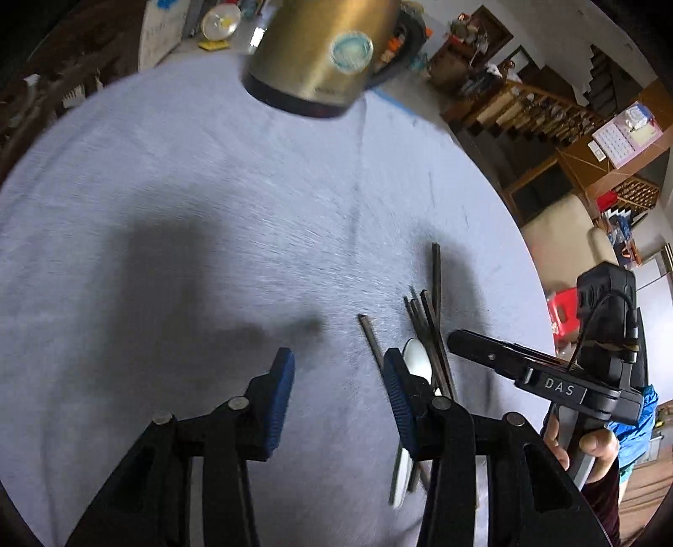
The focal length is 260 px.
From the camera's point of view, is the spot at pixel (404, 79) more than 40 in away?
yes
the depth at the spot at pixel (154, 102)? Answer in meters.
0.154 m
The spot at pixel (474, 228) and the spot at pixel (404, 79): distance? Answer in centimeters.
353.7 cm
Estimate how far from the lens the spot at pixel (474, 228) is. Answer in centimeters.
29.6 cm
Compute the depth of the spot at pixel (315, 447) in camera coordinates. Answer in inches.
5.0 in
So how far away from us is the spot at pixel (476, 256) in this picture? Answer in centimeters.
27.2 cm
